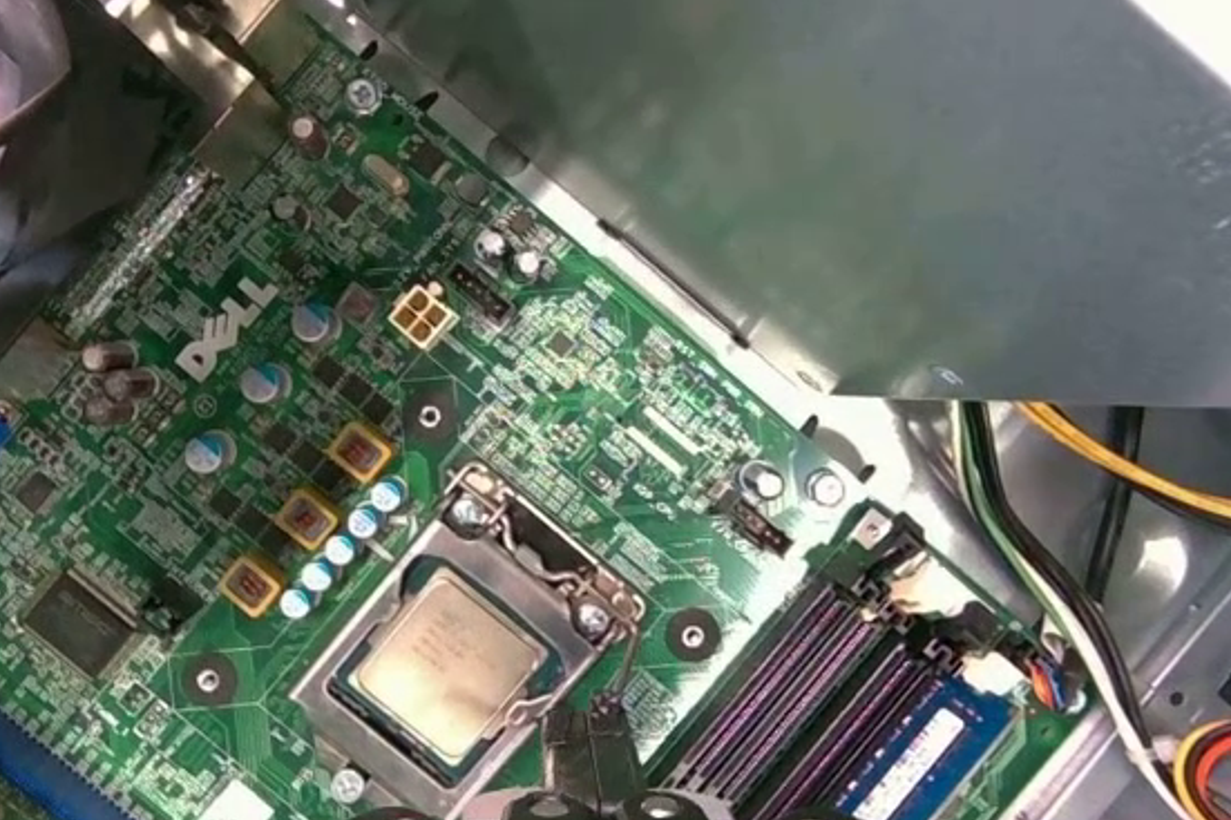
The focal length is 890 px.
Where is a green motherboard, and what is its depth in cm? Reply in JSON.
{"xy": [358, 320], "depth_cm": 18.9}
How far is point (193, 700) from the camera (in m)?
0.192
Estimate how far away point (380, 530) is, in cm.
19.1
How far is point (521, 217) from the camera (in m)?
0.192
